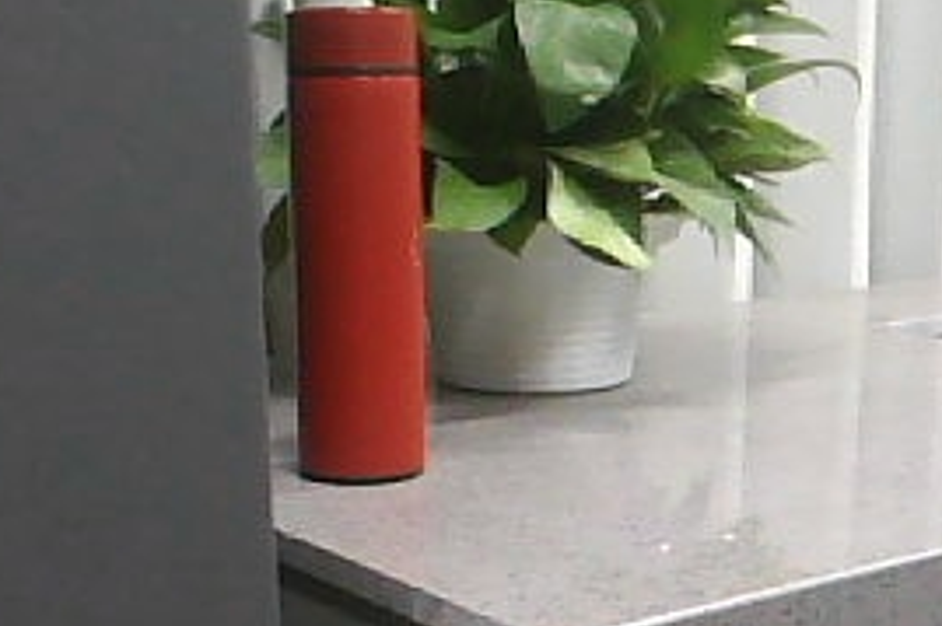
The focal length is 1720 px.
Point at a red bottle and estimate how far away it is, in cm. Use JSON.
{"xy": [355, 57], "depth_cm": 87.6}
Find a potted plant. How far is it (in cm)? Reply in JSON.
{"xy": [604, 57], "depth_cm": 103.4}
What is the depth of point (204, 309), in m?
0.49
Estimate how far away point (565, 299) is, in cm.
115.3
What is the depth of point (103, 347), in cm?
48.3
